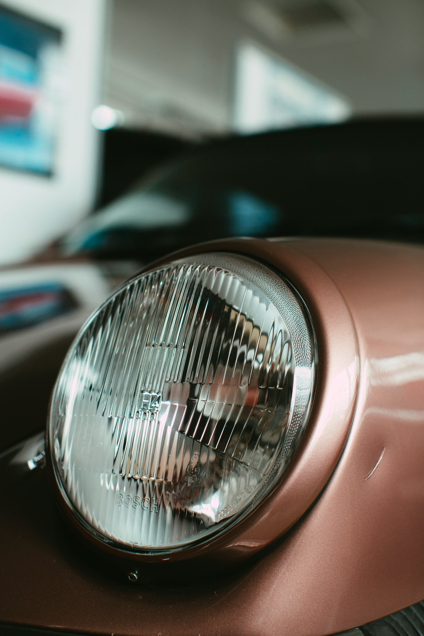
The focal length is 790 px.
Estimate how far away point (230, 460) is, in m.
0.44
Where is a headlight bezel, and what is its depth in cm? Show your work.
Position in the image: (246, 518)
Edge pixels: (168, 558), (277, 266)
Apparent size = √((277 - 168)² + (558 - 266)²) = 312 px
Actual size ≈ 17.0 cm
Depth = focal length · actual size / apparent size = 790 · 17.0 / 312 = 43.0 cm
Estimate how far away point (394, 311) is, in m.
0.47
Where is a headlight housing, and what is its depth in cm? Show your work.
Position in the image: (183, 403)
Edge pixels: (99, 538), (267, 268)
Apparent size = √((267 - 99)² + (538 - 268)²) = 318 px
Actual size ≈ 18.3 cm
Depth = focal length · actual size / apparent size = 790 · 18.3 / 318 = 45.5 cm
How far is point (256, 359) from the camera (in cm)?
44.5
